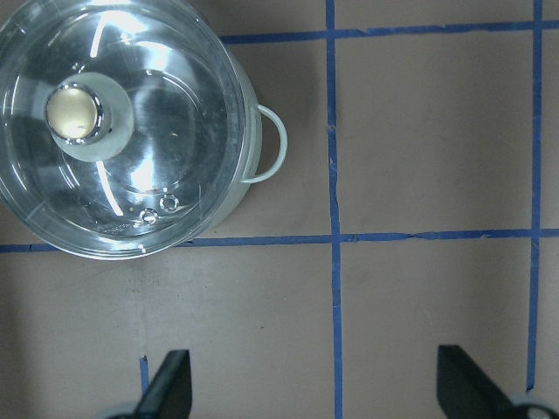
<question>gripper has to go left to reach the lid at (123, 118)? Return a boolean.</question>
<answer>True</answer>
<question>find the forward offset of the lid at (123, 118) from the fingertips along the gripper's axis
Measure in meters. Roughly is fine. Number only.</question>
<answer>0.17</answer>
